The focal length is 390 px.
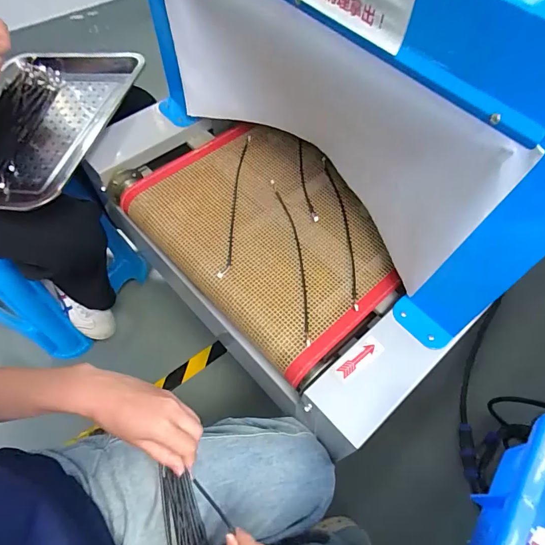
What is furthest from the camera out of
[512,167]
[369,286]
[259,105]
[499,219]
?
[259,105]

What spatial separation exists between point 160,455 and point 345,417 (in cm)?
19.8

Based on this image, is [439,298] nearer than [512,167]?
No

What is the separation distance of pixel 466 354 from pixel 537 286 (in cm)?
28.0

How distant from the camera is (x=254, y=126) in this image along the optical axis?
0.66m

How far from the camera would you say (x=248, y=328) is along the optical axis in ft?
1.69

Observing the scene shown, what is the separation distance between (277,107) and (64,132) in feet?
1.22

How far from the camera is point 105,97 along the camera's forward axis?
73.2cm

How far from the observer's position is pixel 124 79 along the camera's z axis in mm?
757

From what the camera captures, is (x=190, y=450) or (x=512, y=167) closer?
(x=512, y=167)

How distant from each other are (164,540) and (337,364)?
27.6 centimetres

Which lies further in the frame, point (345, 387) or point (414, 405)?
point (414, 405)

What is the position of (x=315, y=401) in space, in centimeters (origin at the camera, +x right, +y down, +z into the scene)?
(5.1, 15.0, 44.5)

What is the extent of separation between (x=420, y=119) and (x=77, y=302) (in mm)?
873

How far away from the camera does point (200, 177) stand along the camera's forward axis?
639 millimetres

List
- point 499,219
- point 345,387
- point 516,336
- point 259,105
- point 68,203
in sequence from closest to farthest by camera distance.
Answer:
point 499,219 → point 345,387 → point 259,105 → point 68,203 → point 516,336

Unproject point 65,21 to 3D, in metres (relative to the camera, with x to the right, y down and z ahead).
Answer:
(-1.029, -1.248, 2.073)

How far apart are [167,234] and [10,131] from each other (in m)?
0.35

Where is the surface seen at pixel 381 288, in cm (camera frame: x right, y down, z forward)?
(15.0, 2.3, 53.1)

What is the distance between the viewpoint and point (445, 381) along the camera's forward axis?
105.7 cm

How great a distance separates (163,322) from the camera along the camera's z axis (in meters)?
1.12

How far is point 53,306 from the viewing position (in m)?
0.95

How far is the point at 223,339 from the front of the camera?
1.08 m
